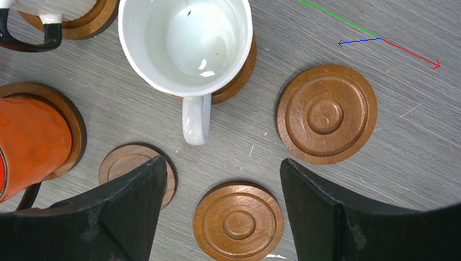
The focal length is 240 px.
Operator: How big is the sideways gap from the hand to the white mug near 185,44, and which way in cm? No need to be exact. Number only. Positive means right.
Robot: -4
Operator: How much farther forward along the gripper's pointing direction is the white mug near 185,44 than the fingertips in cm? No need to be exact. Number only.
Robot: 14
